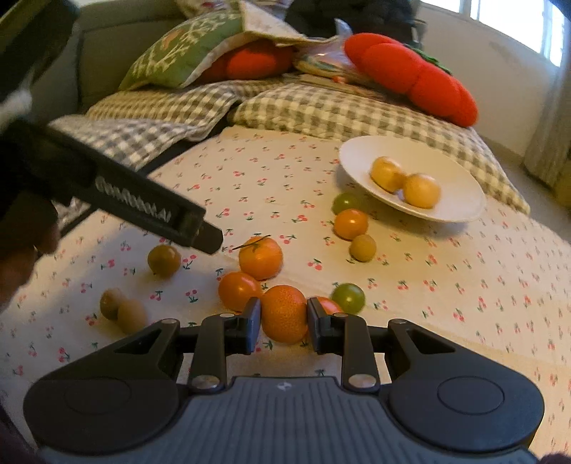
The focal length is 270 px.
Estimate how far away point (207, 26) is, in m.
0.448
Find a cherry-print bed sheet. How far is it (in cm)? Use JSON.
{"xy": [445, 285], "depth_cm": 23.1}
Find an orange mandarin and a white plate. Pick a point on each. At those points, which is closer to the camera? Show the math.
Orange mandarin: pixel (283, 314), depth: about 13.5 cm
White plate: pixel (460, 211), depth: about 27.3 cm
Depths: 13.5 < 27.3
Closer to the camera: orange mandarin
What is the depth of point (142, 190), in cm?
9.5
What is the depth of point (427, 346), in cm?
7.3
